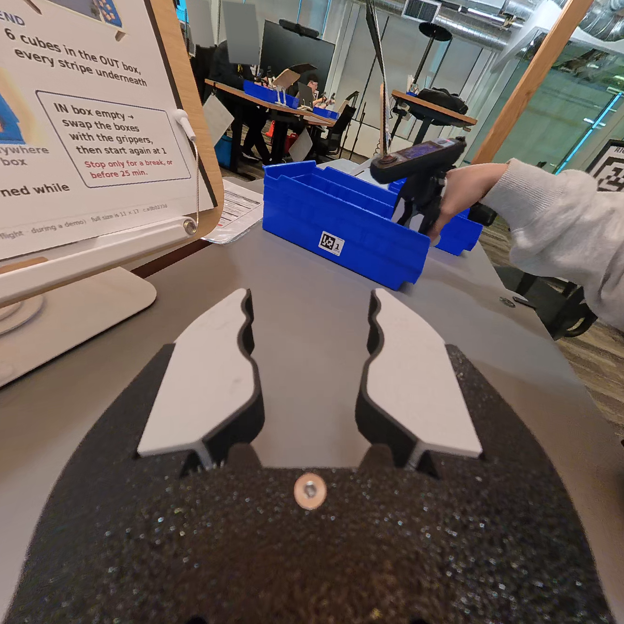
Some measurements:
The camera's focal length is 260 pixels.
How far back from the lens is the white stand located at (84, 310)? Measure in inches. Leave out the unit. 9.4
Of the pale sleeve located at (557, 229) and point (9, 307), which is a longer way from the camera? pale sleeve located at (557, 229)
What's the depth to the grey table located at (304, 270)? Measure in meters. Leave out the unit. 0.410
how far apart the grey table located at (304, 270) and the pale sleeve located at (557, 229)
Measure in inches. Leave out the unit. 13.4
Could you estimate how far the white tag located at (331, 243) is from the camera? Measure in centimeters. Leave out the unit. 43.7
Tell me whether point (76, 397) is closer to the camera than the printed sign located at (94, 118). nope
